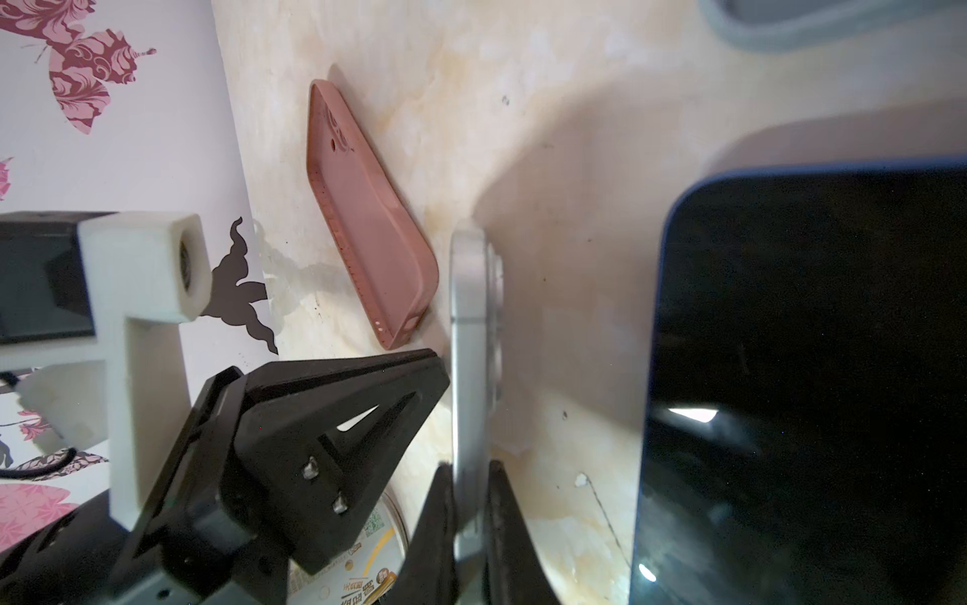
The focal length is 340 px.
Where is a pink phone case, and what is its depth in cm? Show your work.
Position in the image: (384, 248)
Edge pixels: (312, 83), (417, 323)
Span in pixels = sqrt((417 - 312)^2 + (323 - 83)^2) = 262 px
Actual span: about 15.8 cm
Distance from the camera = focal length * actual span / span in pixels = 340 * 15.8 / 262 = 20.5 cm
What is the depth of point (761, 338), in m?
0.065
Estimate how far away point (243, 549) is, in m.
0.109
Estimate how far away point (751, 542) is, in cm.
7.3
